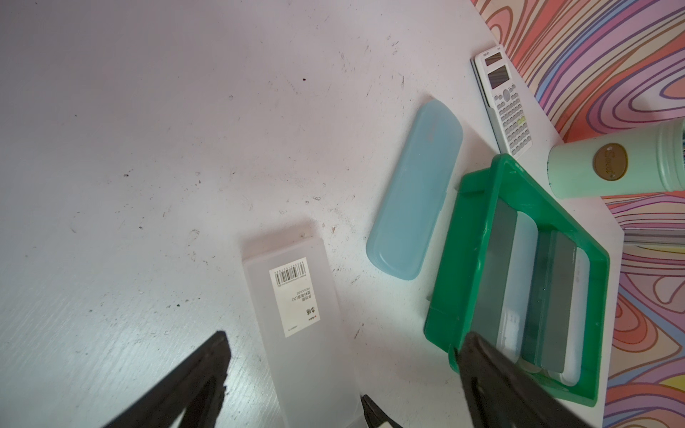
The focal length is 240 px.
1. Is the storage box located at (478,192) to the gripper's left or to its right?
right
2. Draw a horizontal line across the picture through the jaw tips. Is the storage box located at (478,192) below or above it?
above
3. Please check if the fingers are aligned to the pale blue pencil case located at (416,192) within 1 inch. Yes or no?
no
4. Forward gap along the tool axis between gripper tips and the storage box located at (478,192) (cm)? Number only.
22
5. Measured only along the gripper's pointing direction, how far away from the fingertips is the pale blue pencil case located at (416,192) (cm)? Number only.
20
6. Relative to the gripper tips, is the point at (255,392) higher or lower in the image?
lower
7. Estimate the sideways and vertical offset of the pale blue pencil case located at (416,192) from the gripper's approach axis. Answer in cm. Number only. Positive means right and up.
(9, -2)
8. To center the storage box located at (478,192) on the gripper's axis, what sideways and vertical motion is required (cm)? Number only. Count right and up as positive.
(17, -3)
